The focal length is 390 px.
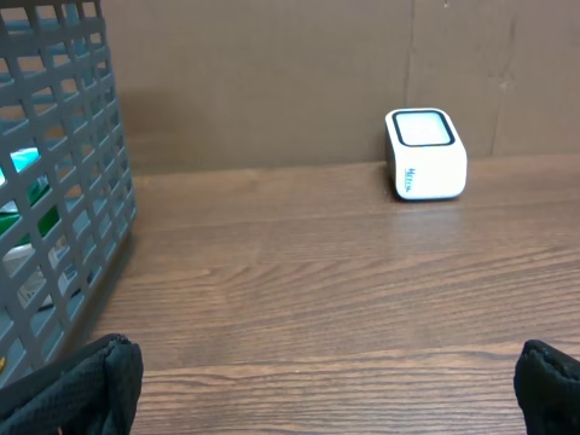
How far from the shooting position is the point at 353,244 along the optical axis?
0.425 meters

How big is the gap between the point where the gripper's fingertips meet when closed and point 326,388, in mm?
201

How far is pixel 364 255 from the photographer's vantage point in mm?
406

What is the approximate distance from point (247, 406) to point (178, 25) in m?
0.489

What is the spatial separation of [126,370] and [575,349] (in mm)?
321

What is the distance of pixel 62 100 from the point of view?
11.31 inches

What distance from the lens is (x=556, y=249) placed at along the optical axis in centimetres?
38.6

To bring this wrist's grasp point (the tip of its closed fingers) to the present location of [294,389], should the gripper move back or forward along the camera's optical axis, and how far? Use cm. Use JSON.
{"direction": "forward", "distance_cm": 18.2}

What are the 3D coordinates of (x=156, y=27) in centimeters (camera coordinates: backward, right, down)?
(-54.5, -17.9, -25.7)

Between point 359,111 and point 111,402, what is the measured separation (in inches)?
21.76

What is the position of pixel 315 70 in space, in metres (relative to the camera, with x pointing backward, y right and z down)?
(-0.561, 0.038, -0.210)

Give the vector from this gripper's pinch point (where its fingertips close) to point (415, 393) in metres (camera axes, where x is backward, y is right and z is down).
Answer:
(-0.170, 0.079, 0.088)

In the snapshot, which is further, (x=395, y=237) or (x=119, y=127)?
(x=395, y=237)

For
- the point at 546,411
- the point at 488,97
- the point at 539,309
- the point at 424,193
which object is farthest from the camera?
the point at 488,97

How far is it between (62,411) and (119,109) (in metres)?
0.373

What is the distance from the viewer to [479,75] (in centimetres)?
55.1

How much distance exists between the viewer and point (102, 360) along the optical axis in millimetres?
87

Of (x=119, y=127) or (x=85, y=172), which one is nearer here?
(x=85, y=172)

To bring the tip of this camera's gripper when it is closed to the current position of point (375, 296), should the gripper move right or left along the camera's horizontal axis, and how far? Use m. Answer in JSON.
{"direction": "right", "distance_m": 0.070}

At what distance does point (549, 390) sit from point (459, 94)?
572mm

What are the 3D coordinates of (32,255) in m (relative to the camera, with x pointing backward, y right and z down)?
(-0.245, -0.152, 0.023)

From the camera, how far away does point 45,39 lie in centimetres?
26.7

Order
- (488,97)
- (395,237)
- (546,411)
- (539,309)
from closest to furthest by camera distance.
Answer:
(546,411) → (539,309) → (395,237) → (488,97)

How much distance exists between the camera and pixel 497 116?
57.8 cm

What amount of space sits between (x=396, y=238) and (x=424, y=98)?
26.0 centimetres

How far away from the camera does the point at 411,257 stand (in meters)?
0.396
